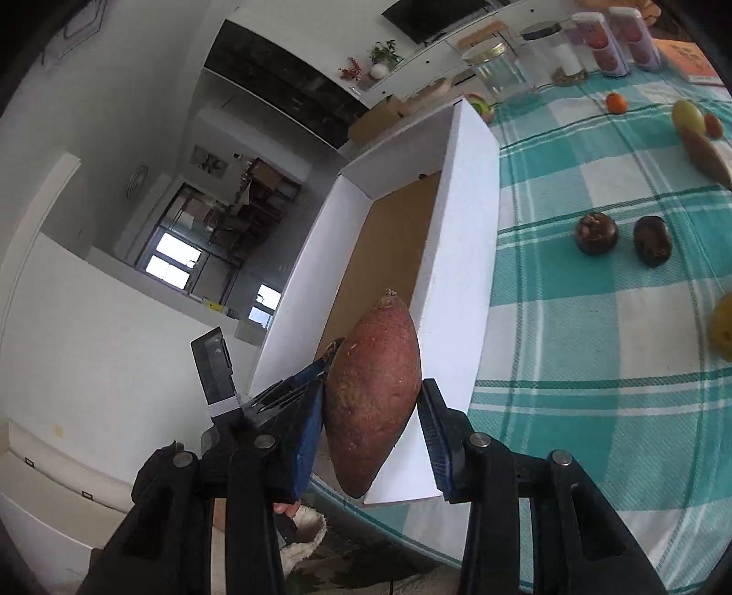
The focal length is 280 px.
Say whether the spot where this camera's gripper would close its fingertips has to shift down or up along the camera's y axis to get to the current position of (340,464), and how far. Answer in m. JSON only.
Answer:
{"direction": "down", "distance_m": 0.025}

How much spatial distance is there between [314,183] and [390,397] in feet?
13.291

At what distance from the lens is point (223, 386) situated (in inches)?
7.34

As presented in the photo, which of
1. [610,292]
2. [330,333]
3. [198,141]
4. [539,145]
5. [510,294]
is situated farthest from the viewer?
[198,141]

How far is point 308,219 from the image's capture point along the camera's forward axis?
2.978 metres

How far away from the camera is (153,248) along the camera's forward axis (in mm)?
3829

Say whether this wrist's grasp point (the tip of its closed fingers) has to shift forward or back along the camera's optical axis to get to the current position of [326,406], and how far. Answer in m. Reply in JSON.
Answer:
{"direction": "back", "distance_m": 0.021}

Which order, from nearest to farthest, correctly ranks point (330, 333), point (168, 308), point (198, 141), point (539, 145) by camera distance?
point (539, 145), point (330, 333), point (168, 308), point (198, 141)

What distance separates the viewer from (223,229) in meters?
4.469

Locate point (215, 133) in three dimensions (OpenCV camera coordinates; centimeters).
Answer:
(-238.0, -277.4, 318.4)

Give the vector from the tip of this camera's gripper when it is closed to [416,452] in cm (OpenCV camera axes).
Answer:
(3.4, 6.9, 6.7)

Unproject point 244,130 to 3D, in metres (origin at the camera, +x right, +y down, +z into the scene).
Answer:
(-1.945, -2.851, 3.360)

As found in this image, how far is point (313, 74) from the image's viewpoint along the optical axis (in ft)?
7.097

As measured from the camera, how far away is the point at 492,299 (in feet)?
0.900

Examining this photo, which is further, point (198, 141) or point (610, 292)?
point (198, 141)

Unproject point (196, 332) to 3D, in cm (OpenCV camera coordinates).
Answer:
(-127.2, 12.8, 177.7)

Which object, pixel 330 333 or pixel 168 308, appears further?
pixel 168 308

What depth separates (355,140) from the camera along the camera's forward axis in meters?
2.639

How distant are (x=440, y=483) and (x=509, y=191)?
0.356m

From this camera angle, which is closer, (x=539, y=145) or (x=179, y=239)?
(x=539, y=145)

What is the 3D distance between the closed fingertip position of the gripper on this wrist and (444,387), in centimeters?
10.4

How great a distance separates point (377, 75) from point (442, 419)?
10.397 feet

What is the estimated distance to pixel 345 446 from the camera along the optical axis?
4.05 inches

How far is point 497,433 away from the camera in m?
0.212

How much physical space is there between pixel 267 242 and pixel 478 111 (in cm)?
427.2

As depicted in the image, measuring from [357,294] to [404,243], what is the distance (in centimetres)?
11.2

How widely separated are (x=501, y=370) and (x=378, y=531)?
221mm
